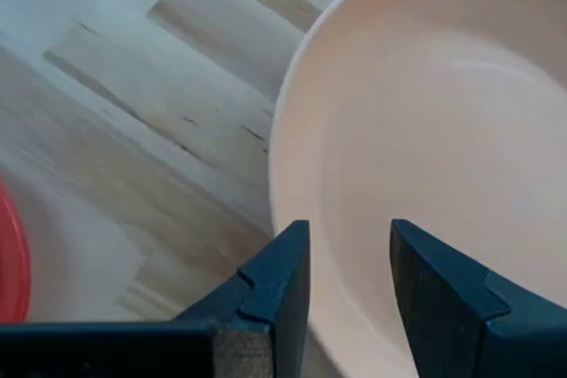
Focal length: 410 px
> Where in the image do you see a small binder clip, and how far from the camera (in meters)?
Not visible
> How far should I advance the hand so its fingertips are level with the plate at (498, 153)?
0.122 m
